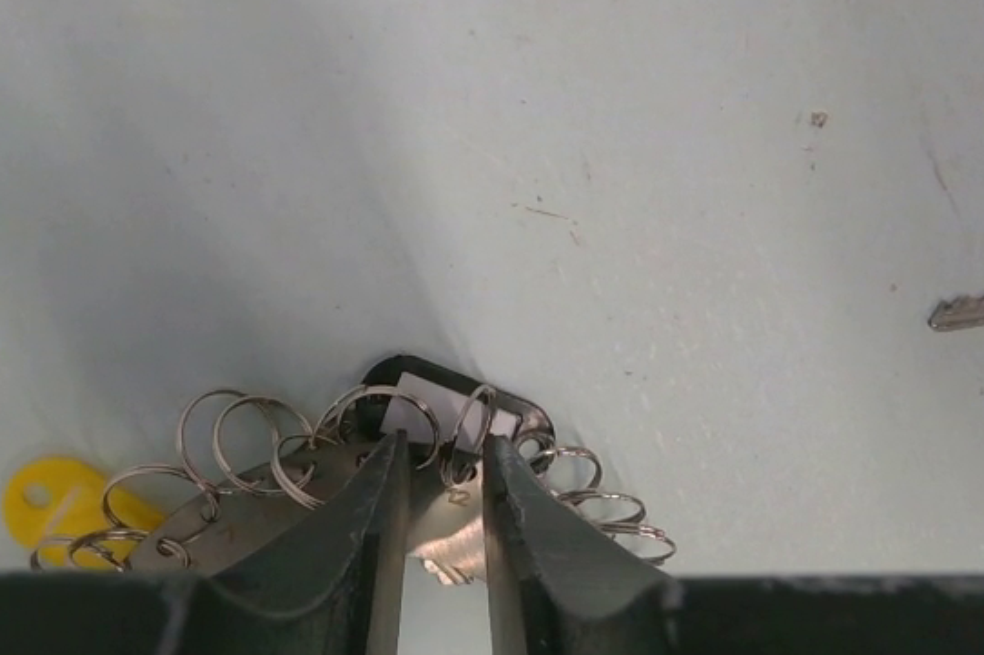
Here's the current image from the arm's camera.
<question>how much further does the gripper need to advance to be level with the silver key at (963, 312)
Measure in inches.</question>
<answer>1.8 inches</answer>
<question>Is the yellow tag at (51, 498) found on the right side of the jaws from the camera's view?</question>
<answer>no</answer>
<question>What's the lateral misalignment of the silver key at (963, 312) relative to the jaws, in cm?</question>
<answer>right by 13.5 centimetres</answer>
